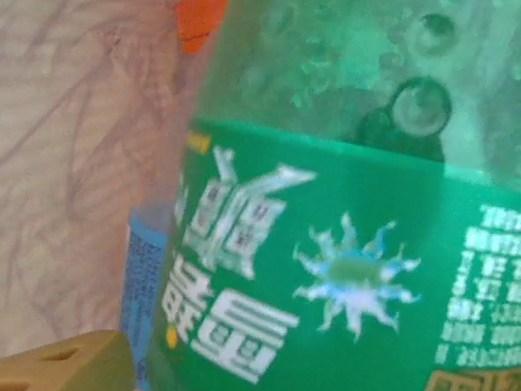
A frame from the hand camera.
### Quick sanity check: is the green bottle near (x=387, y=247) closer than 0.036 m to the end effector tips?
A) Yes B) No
B

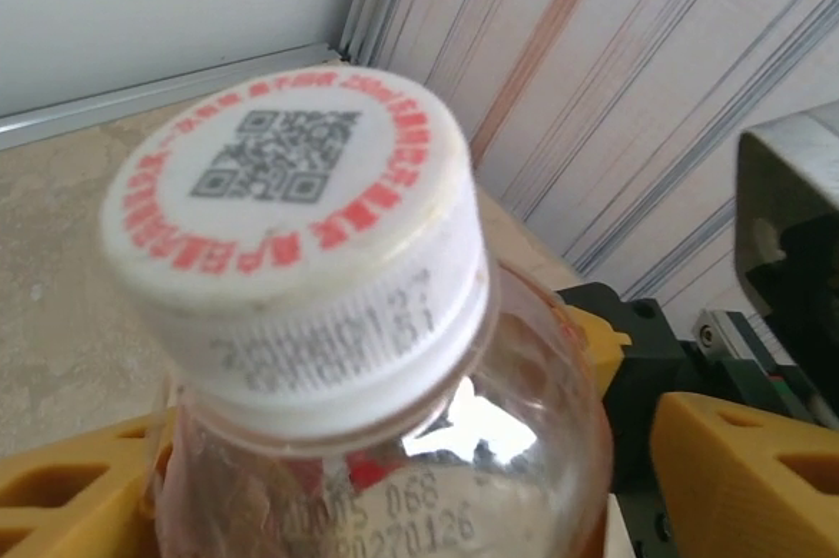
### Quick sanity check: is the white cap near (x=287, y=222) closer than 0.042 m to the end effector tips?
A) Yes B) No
B

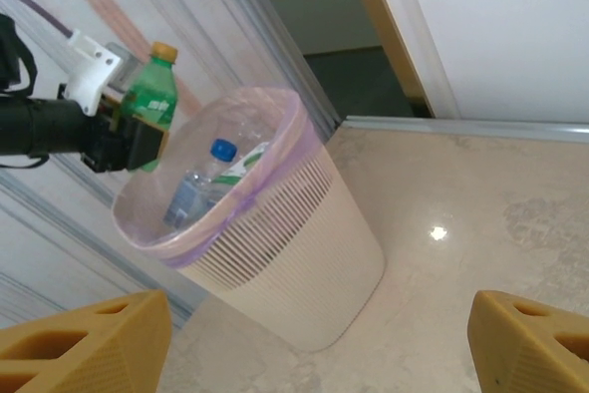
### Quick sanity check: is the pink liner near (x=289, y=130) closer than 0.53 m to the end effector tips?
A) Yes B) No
A

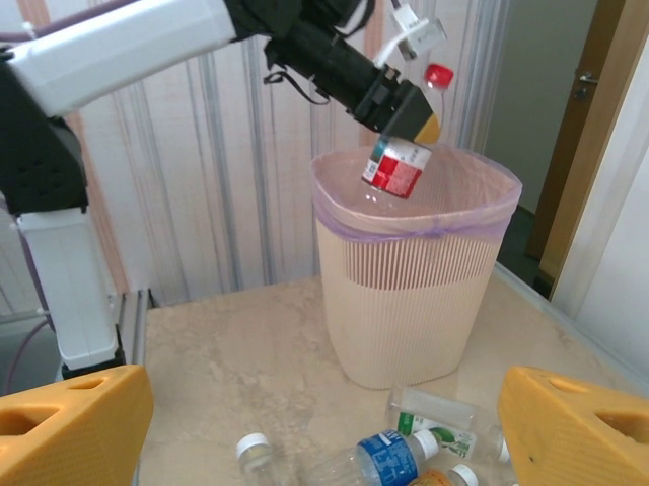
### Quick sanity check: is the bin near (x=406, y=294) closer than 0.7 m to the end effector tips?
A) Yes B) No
A

